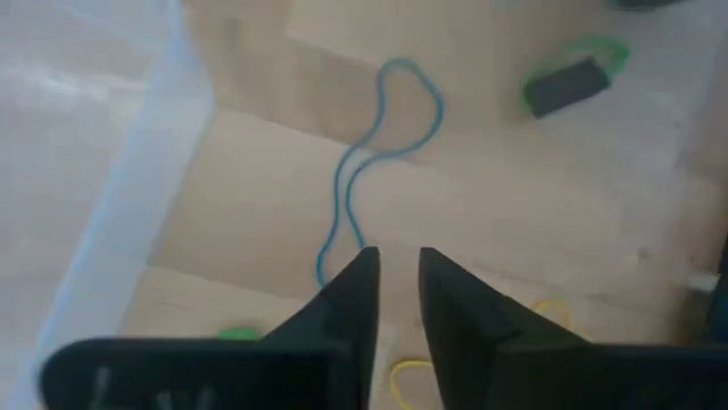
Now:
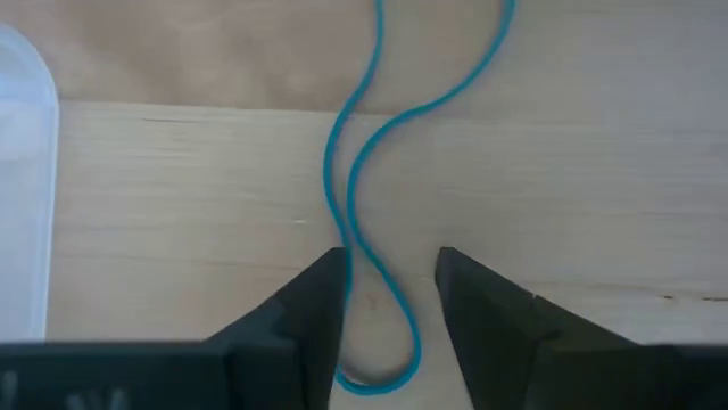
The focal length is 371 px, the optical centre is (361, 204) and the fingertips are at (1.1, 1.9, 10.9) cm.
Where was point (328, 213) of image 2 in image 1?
[332, 203]
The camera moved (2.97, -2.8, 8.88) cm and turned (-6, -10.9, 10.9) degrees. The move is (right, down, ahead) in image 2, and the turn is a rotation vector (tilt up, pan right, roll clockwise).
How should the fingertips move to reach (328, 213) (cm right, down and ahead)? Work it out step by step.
In image 1: (332, 203)
Lens distortion: small
Without the rotation = (332, 203) rotated by (6, 10.9, -10.9) degrees = (399, 163)
Disparity in x = 399 − 328 = 71 px
Pixels from centre = 399 − 361 = 38 px
Depth = (focal length × move right − pixels from centre × move ahead) ÷ disparity = (371 × 2.97 − 38 × 8.88) ÷ 71 = (1101.87 − 337.44) ÷ 71 = 764.43 ÷ 71 = 10.8 cm
Right of the camera = (x − centre x) × depth ÷ focal length = (328 − 361) × 10.8 ÷ 371 = -1.0 cm
Down from the camera = (y − centre y) × depth ÷ focal length = (213 − 204) × 10.8 ÷ 371 = 0.3 cm
From the fingertips = (right, down, depth) − fingertips = (-1.0, 0.3, 10.8) − (1.1, 1.9, 10.9) = (-2.1, -1.6, -0.1) cm
Is that point where the fingertips would close? maybe
